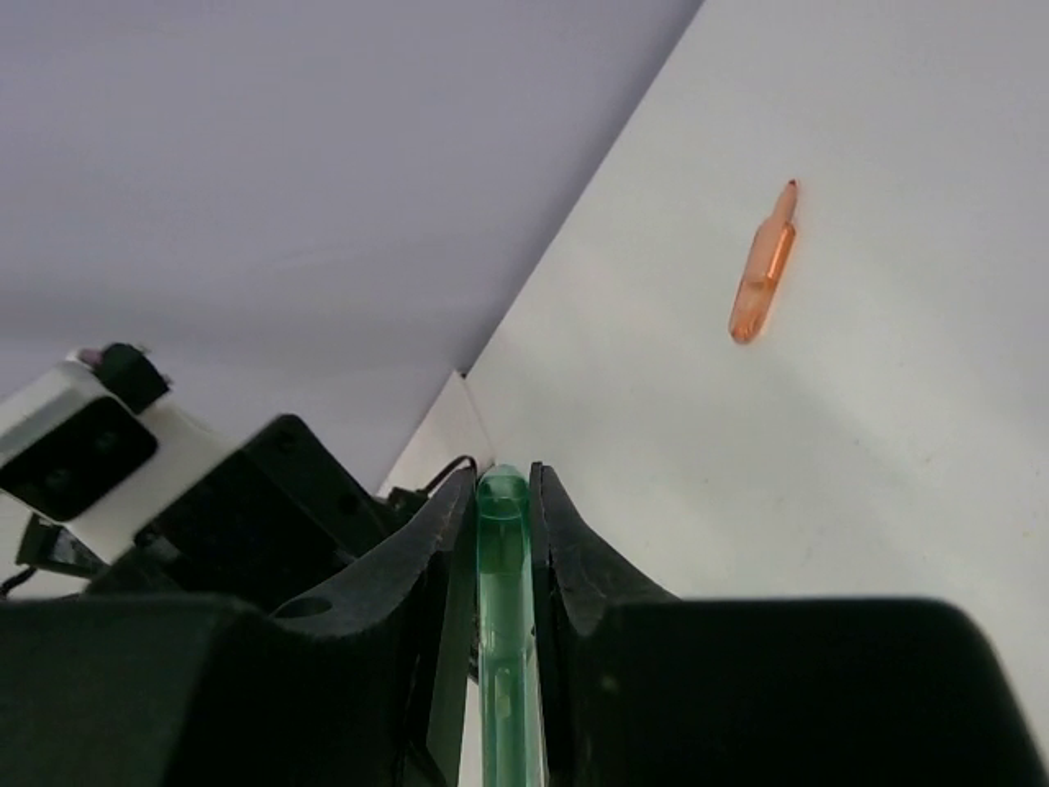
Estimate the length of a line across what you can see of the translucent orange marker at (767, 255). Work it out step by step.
True size ~ 11.6 cm
Opposite edges: (739, 341), (793, 180)
Apparent size = sqrt((793 - 739)**2 + (341 - 180)**2) = 170 px
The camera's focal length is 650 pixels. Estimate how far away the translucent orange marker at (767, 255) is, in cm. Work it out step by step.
Depth = focal length * true size / apparent size = 650 * 11.6 / 170 = 44.4 cm
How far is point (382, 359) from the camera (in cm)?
77.1
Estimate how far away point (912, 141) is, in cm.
37.7
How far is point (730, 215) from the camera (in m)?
0.486
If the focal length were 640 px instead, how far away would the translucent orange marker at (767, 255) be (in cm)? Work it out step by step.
Depth = focal length * true size / apparent size = 640 * 11.6 / 170 = 43.7 cm
